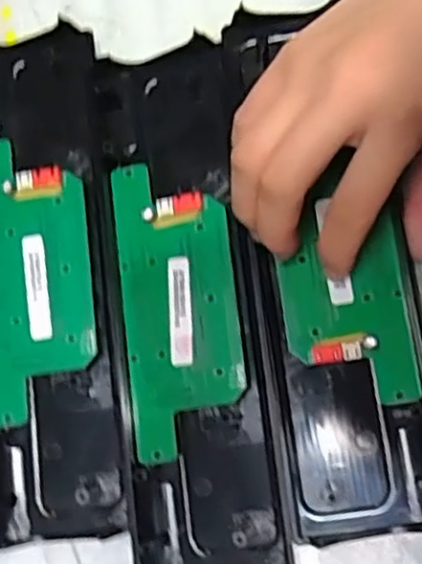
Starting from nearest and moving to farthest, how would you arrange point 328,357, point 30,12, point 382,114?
point 382,114
point 328,357
point 30,12

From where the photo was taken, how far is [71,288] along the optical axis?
13.22 inches

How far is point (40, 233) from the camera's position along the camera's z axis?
343 millimetres

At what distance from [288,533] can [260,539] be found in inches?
0.49

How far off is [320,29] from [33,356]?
194 mm

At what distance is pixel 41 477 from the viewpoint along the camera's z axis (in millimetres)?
328

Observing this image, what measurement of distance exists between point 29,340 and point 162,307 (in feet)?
0.215

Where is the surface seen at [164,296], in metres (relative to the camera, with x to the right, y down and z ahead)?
(-0.022, 0.007, 0.327)

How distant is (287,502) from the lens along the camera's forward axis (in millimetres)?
307

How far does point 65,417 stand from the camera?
0.333 metres

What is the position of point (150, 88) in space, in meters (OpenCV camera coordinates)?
(-0.030, -0.095, 0.351)

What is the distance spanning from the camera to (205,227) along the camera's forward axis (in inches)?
12.85

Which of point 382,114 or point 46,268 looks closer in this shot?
point 382,114

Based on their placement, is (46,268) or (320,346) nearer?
(320,346)

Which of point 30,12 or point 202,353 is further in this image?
point 30,12

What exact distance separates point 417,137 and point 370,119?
0.75 inches

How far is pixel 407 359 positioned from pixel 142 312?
123 mm

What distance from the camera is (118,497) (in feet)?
1.055

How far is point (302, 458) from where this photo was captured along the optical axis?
1.020ft

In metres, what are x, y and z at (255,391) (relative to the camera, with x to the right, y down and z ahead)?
(0.020, 0.050, 0.317)

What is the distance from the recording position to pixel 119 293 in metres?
0.335

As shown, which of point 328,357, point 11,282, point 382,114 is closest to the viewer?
point 382,114
